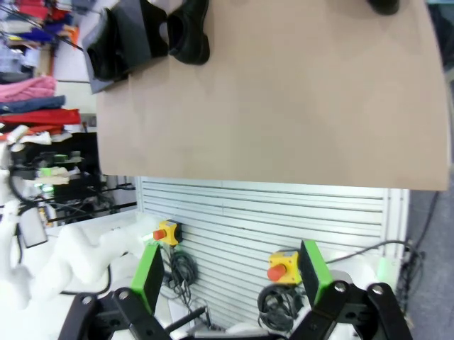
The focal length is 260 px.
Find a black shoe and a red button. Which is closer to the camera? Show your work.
Black shoe: at (188, 40), depth ≈ 52.1 cm
Red button: at (277, 272), depth ≈ 59.4 cm
Depths: 52.1 < 59.4
Closer to the camera: black shoe
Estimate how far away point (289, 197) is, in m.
0.658
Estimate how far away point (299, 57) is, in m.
0.448
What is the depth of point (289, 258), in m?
0.614
